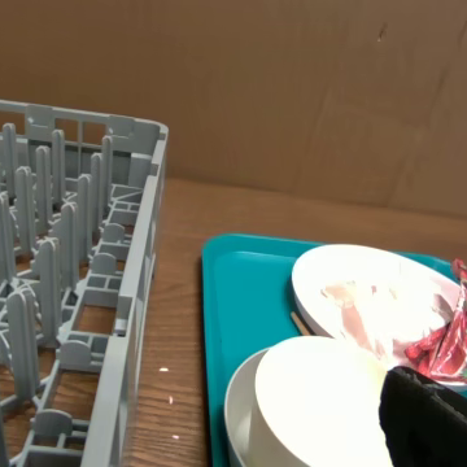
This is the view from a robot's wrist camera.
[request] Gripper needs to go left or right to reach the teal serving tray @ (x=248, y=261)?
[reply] right
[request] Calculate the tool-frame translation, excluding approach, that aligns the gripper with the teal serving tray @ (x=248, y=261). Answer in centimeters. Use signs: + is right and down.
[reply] [7.1, 15.1]
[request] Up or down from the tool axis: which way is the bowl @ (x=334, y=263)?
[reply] down
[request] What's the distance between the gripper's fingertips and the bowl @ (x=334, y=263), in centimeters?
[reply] 37.3
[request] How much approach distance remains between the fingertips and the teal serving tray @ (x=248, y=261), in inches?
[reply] 12.6
